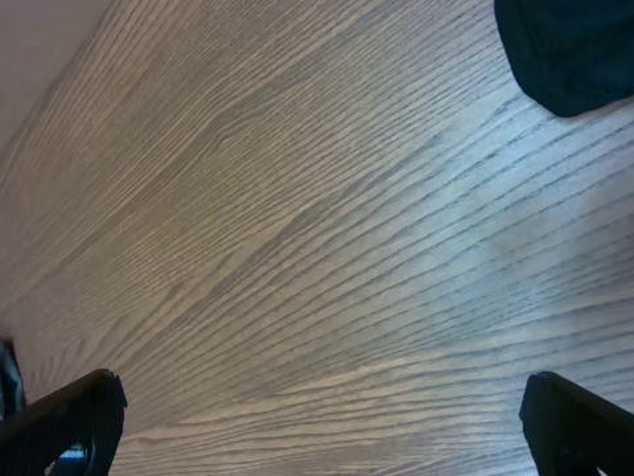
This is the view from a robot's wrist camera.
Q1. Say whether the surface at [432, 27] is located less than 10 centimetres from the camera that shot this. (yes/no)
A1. No.

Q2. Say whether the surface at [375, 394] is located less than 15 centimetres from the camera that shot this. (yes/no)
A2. No.

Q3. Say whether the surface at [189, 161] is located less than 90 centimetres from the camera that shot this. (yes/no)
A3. Yes.

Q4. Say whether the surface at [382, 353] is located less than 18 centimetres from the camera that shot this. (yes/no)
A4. No.

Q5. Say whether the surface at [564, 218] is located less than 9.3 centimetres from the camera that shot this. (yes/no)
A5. No.

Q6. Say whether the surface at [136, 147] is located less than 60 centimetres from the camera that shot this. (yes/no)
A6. Yes.

